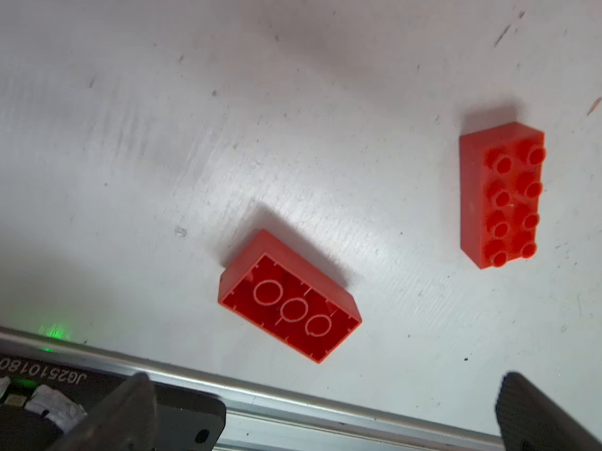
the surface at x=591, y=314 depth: 24 centimeters
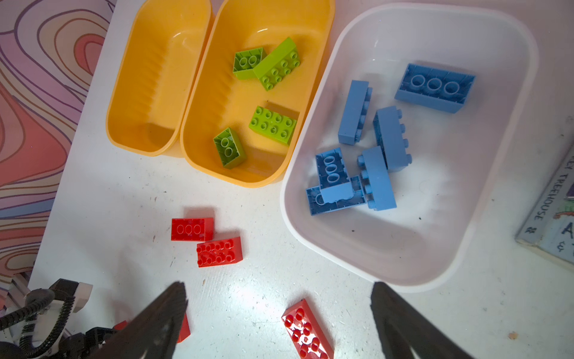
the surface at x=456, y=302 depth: 21 centimeters
